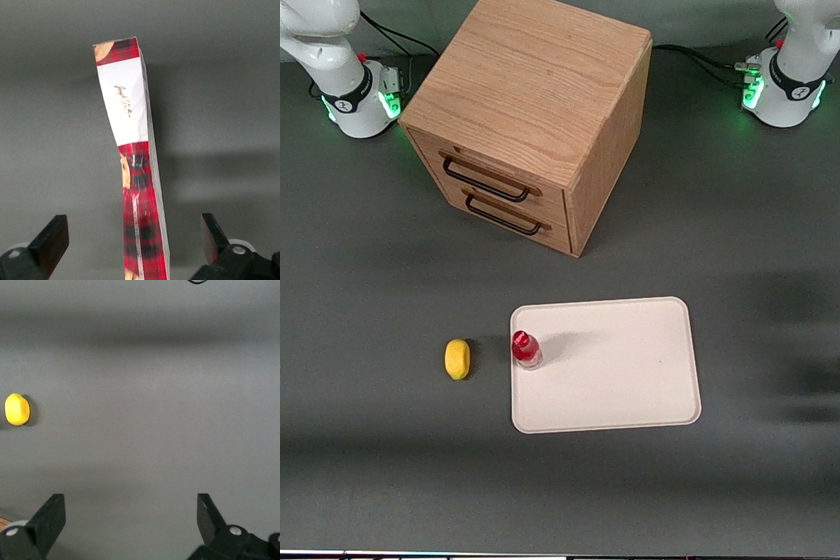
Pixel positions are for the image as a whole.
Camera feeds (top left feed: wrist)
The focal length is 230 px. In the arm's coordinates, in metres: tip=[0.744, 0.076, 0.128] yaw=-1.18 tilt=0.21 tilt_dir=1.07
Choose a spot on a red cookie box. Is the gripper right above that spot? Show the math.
Red cookie box: pixel (133, 174)
Going straight down, the gripper lands at: (140, 202)
Error right in the image ≈ -0.005 m
Error up in the image ≈ 0.024 m
Image right, in the arm's axes = (cos(yaw), sin(yaw)) = (cos(-1.18), sin(-1.18)) = (0.381, -0.925)
Image up, in the arm's axes = (-sin(yaw), cos(yaw)) = (0.925, 0.381)
Move = error right × image right + error up × image up = -0.005 × (0.381, -0.925) + 0.024 × (0.925, 0.381) = (0.020, 0.014) m
Goal = tip + move = (0.744, 0.076) + (0.020, 0.014) = (0.764, 0.090) m
Distance to move = √(0.020² + 0.014²) = 0.024 m
Lined up (within 0.02 m)? 0.024 ≥ 0.02, so no
